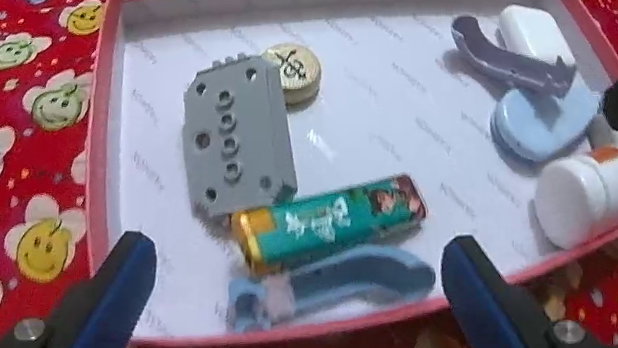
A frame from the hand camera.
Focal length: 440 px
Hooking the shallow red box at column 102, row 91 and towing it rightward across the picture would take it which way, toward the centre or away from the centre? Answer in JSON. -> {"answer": "toward the centre"}
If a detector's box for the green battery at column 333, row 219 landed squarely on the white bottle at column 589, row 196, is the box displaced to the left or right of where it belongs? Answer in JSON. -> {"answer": "right"}
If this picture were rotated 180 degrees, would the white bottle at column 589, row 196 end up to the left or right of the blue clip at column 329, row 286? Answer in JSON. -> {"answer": "left"}
